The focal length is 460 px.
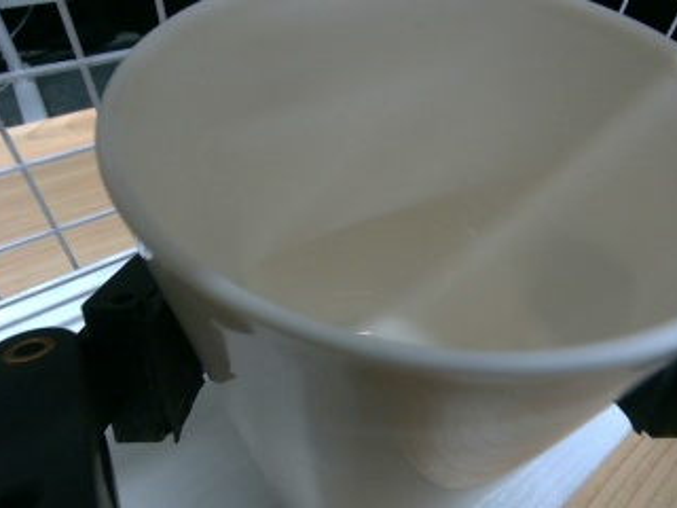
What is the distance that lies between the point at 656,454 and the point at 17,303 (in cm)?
22.0

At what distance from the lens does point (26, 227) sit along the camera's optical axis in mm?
201

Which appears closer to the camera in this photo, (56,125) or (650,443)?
(650,443)

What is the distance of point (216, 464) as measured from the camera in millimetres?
129

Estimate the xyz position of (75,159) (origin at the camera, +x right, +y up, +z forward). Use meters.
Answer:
(-0.131, 0.047, 0.233)

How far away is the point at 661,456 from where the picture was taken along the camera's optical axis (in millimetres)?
145

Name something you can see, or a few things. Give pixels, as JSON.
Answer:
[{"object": "open white paper cup", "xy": [438, 242]}]

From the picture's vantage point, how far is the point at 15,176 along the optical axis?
0.222 metres

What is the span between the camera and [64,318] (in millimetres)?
157

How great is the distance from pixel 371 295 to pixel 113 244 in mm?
109

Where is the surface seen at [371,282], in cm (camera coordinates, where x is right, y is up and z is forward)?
(1.2, -1.0, 16.6)

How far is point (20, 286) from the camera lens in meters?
0.175

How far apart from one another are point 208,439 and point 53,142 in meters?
0.196

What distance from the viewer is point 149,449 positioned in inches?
5.05

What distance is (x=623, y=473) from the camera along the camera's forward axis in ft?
0.464

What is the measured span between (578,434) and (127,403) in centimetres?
12.6
